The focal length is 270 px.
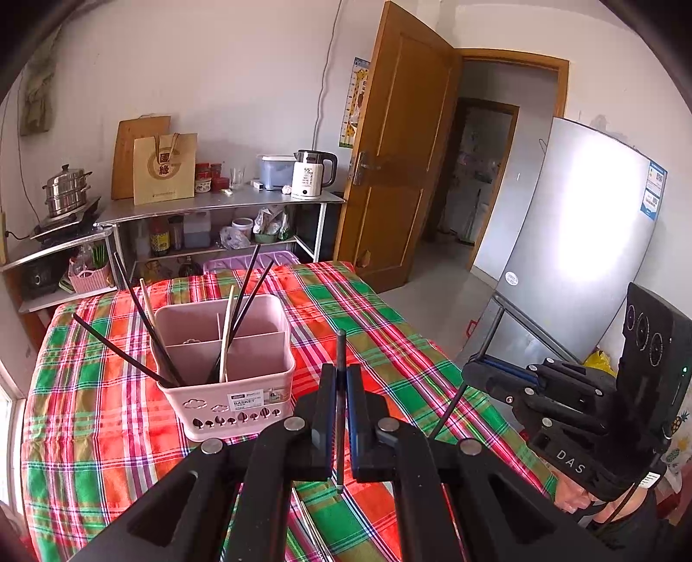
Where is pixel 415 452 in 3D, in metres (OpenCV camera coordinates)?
(0.021, 0.043, 0.065)

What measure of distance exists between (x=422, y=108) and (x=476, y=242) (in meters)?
1.833

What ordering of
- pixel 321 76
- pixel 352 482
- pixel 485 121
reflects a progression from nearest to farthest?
pixel 352 482 → pixel 321 76 → pixel 485 121

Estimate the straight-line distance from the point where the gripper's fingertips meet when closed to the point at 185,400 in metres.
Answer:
0.192

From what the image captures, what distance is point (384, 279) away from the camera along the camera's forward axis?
6.377 ft

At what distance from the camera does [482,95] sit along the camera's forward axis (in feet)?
6.439

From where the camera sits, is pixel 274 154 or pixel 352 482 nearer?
pixel 352 482

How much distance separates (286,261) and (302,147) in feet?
2.407

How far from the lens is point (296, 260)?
1481mm

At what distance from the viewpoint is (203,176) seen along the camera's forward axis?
3.782 feet

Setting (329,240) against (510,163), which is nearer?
(329,240)

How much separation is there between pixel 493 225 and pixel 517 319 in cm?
200.5

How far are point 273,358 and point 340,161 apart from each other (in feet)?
5.516

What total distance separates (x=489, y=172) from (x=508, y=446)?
3.962 metres

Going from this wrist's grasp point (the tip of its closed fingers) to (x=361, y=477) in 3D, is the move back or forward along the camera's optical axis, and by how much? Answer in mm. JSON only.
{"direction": "back", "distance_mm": 64}

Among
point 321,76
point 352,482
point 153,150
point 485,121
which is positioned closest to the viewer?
point 352,482

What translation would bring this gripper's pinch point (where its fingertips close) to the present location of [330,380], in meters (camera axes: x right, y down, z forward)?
(-0.005, -0.003, -0.026)

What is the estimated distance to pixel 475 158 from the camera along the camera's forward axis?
3015mm

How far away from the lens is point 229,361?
0.271 meters

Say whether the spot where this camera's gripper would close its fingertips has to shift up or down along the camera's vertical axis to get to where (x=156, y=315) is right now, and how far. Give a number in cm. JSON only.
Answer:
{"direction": "up", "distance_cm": 2.1}

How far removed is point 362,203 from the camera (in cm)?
139.5

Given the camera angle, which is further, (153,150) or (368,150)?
(368,150)

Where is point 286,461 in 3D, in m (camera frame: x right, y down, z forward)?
(-0.016, 0.046, 0.065)

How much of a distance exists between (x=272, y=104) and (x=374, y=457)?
1666 millimetres

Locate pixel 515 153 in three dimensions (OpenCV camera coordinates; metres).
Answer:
(1.717, -1.485, 1.923)

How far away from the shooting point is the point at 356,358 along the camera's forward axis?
43.6 cm

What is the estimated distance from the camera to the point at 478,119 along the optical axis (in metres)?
2.497
